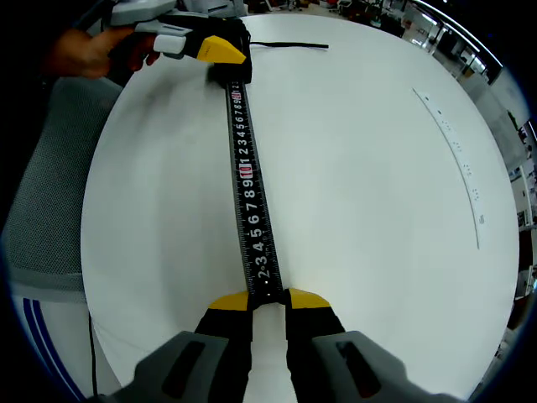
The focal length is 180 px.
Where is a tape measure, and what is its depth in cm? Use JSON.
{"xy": [258, 249], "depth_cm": 11.5}
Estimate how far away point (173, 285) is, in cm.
12.7
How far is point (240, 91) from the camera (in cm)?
16.0
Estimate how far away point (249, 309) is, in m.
0.087
